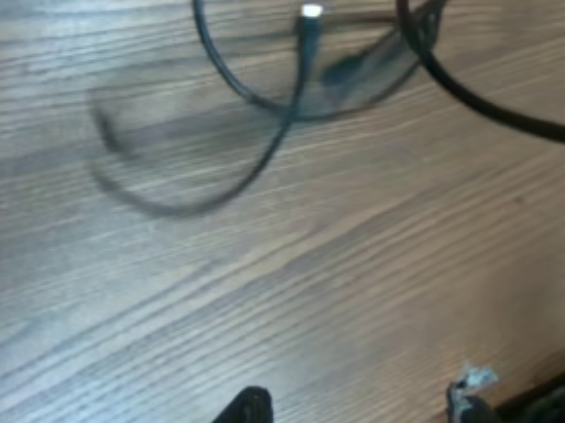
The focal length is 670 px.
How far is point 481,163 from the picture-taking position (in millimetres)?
492

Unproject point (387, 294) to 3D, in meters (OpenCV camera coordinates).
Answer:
(0.077, 0.060, 0.484)

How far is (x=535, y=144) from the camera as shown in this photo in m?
0.507

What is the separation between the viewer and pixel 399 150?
0.463 meters

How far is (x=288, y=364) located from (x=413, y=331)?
0.101 meters

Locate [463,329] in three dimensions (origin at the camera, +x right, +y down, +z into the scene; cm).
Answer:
(14.3, 9.3, 51.7)

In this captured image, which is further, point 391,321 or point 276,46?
point 391,321

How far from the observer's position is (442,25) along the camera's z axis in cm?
45.5

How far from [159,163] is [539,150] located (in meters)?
0.295

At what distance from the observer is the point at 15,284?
39.2 cm

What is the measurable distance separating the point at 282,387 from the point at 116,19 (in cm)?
26.0

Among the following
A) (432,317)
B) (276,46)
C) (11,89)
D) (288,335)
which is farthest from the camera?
(432,317)

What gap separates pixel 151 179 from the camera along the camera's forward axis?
0.406 meters

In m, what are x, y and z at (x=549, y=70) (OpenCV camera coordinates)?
(0.209, -0.110, 0.497)

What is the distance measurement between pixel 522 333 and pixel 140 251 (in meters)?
0.322

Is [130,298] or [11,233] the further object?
[130,298]

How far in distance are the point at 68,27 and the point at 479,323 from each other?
0.363 metres

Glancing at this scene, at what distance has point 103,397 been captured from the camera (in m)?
0.424

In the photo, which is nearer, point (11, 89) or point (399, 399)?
point (11, 89)

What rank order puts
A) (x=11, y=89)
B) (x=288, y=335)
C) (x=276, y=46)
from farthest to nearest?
(x=288, y=335), (x=276, y=46), (x=11, y=89)

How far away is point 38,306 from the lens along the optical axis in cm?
39.9

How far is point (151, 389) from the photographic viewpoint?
434 millimetres

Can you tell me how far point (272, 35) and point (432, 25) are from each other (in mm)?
118
